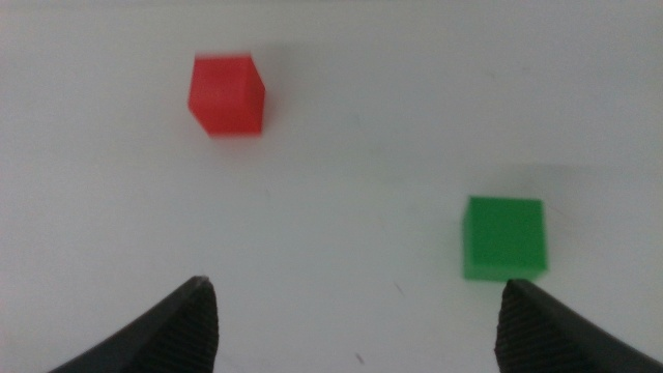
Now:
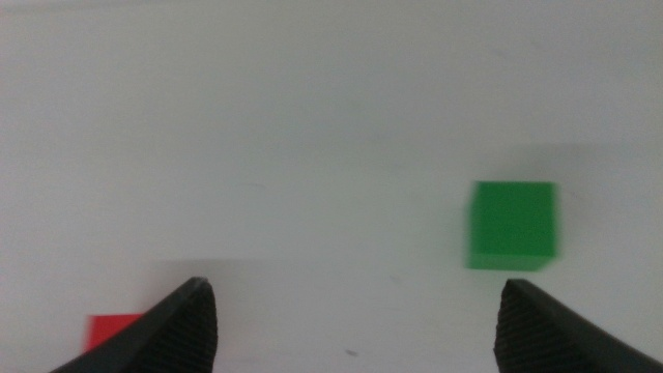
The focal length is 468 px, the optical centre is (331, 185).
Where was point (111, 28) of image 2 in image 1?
[130, 42]
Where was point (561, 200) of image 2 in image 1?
[552, 217]
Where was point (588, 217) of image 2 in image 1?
[577, 233]
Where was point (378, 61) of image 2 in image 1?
[383, 82]
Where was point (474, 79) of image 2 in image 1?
[473, 101]
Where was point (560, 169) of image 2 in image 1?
[551, 188]
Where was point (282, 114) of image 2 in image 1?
[291, 128]
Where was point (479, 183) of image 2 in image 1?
[472, 198]
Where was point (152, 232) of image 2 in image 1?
[166, 237]
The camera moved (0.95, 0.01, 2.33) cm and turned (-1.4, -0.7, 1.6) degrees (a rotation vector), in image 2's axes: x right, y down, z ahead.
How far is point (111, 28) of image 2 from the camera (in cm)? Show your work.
Match in image 1: (130, 42)
Lens distortion: small
Corrected for the turn = (130, 42) rotated by (1.4, 0.7, -1.6) degrees = (131, 36)
Parallax in x = 131 - 111 = 20 px
Pixels from centre = 131 - 331 = -200 px
Depth = (focal length * move right - pixels from centre * move ahead) / parallax = (468 * 0.95 - (-200) * 2.33) / 20 = (444.6 - (-466)) / 20 = 910.6 / 20 = 45.5 cm
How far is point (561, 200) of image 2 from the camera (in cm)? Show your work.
Match in image 1: (552, 217)
Lens distortion: small
Corrected for the turn = (552, 217) rotated by (1.4, 0.7, -1.6) degrees = (559, 199)
Parallax in x = 559 - 561 = -2 px, too small to triangulate
Depth by eye ≈ 35.0 cm
